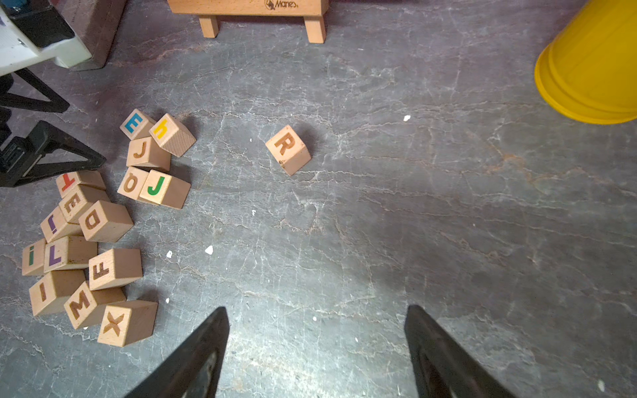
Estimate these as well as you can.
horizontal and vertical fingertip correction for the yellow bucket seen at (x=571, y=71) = 8.0 inches to the right / 3.6 inches up
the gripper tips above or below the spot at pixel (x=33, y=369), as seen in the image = above
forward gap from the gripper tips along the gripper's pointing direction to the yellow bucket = 5.5 inches
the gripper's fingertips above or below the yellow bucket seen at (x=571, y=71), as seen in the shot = below
